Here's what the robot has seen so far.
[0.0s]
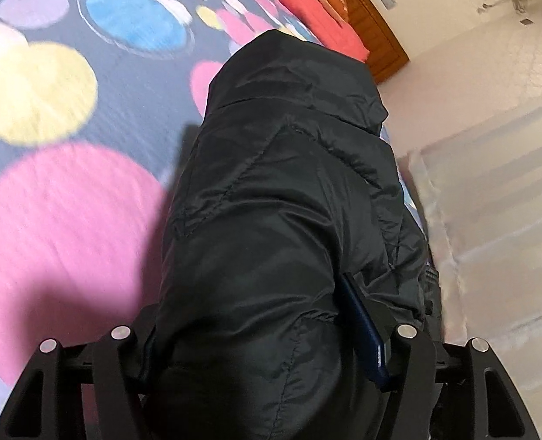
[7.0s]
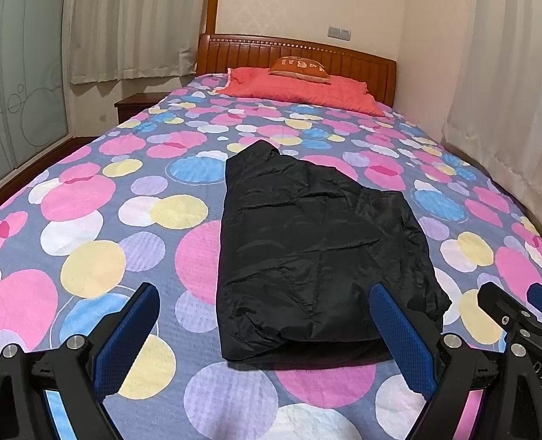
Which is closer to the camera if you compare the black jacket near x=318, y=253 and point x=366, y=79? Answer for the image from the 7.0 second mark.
The black jacket near x=318, y=253.
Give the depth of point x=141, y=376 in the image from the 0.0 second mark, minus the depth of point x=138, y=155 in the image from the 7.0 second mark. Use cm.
-54.9 centimetres.
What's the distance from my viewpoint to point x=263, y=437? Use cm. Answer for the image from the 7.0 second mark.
17.8 centimetres.
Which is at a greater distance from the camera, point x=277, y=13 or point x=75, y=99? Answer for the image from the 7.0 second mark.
Point x=75, y=99.
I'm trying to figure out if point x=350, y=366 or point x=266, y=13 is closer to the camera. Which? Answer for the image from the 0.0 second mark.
Point x=350, y=366.
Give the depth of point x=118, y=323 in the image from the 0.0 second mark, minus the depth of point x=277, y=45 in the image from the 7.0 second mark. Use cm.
-144.5 centimetres.
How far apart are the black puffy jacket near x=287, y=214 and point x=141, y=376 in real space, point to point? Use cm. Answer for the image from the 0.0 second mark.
7.6 centimetres.
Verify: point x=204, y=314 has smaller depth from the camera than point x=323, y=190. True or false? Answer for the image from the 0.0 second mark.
True.
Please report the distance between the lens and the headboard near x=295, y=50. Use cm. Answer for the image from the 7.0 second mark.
158.9 centimetres.
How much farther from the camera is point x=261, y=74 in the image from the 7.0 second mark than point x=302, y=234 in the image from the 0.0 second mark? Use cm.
132.7 centimetres.
